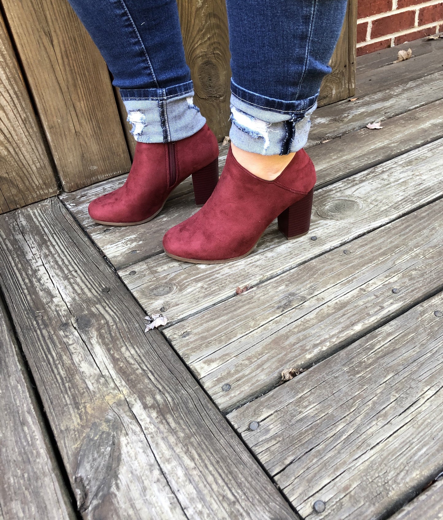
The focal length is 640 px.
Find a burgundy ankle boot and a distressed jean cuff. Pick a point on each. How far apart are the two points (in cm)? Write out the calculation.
Burgundy ankle boot: pixel (245, 212), depth ≈ 96.2 cm
Distressed jean cuff: pixel (270, 123), depth ≈ 86.4 cm
Difference across the image ≈ 11.7 cm
Depth difference = 96.2 - 86.4 = 9.8 cm
Distance = √(difference across the image² + depth difference²) = √(11.7² + 9.8²) = 15.3 cm
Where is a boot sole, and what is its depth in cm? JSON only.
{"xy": [227, 260], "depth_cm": 99.4}
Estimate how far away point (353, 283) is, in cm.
92.2
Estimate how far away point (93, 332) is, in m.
0.90
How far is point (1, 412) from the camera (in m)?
0.80
